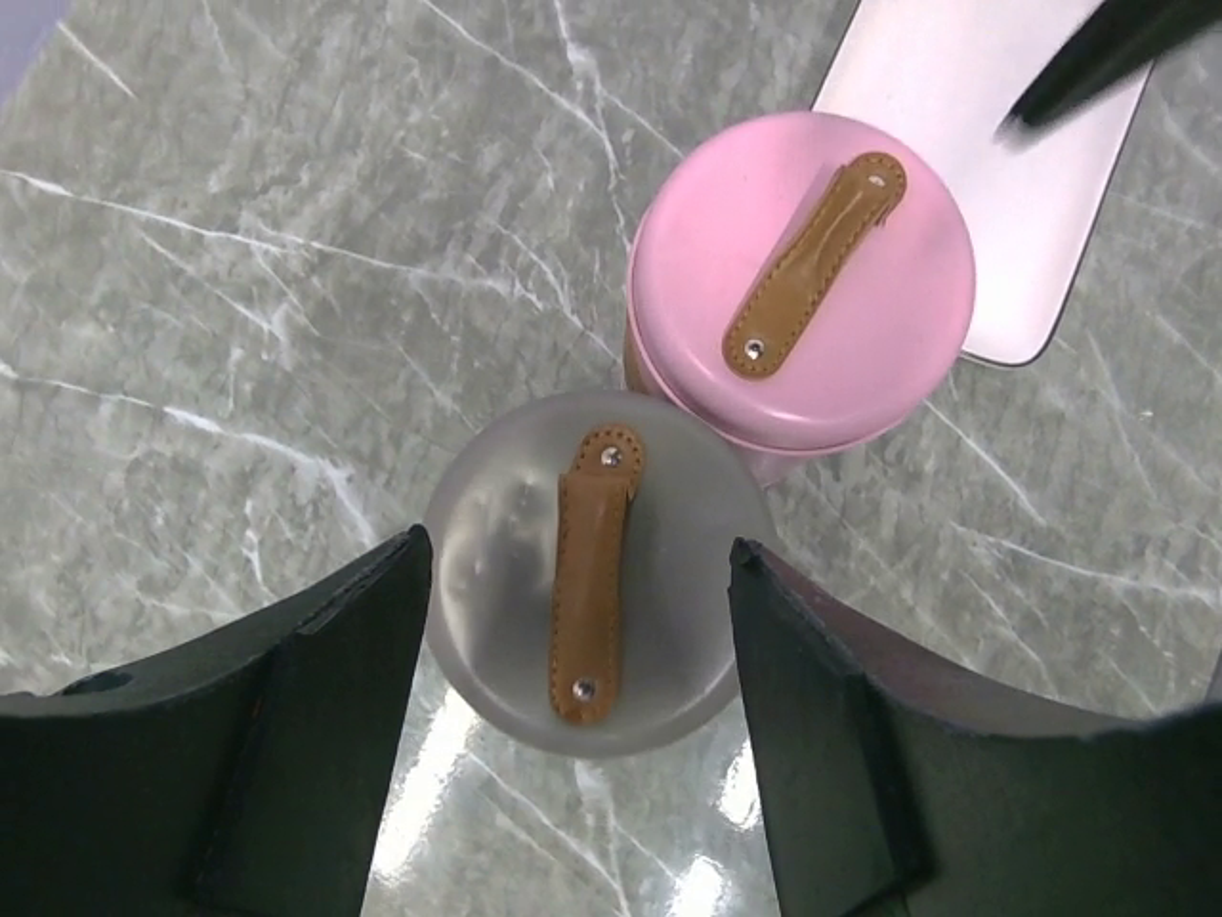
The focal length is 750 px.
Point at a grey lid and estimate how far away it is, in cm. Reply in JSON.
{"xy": [489, 520], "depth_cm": 21.2}
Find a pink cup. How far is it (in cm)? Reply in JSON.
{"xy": [881, 342], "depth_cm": 22.3}
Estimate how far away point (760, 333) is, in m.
0.22
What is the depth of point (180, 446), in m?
0.38
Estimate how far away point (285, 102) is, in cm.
40.7
